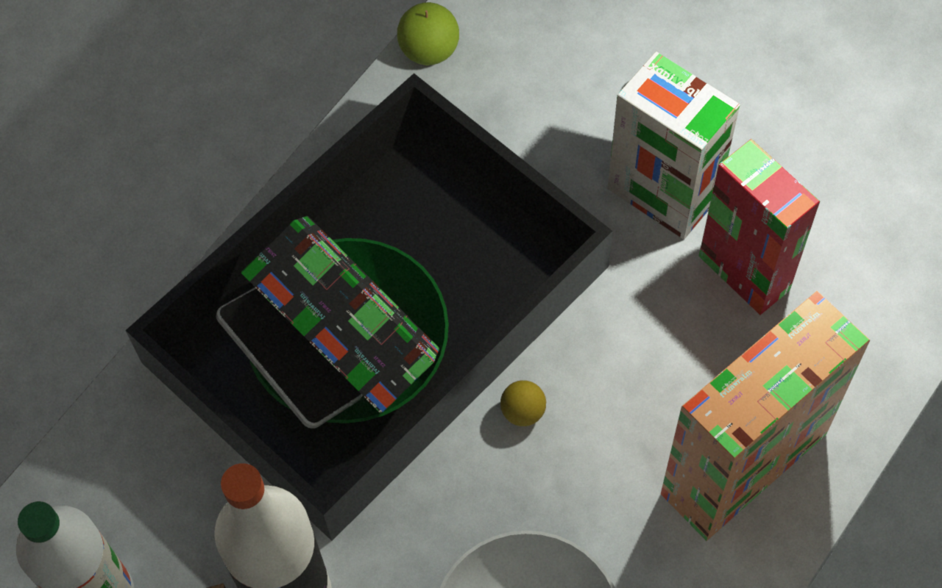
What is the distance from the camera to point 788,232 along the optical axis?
58.20 inches

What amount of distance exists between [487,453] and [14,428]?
1219mm

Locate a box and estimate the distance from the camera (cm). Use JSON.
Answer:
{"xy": [670, 143], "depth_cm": 153.6}

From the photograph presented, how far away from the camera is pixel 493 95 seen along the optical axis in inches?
68.58

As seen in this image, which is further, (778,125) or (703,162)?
(778,125)

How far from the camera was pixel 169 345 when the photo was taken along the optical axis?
161.6 centimetres

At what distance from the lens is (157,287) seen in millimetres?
2662

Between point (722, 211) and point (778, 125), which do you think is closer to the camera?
point (722, 211)

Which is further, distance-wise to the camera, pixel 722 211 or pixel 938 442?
pixel 938 442

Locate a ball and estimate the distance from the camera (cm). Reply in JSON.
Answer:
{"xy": [523, 403], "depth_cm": 154.8}

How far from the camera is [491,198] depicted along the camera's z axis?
1686 mm

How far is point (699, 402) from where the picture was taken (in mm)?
1357

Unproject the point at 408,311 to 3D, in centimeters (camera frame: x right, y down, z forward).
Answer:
(-5.9, 1.7, 161.7)

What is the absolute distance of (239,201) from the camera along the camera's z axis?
2726 millimetres

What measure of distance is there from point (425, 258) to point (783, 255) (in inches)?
13.88

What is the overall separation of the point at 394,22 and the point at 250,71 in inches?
10.17

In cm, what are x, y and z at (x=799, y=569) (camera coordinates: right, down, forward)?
(29.4, 24.8, 151.7)

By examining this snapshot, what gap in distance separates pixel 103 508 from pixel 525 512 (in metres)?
0.388

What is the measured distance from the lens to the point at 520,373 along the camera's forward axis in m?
1.606
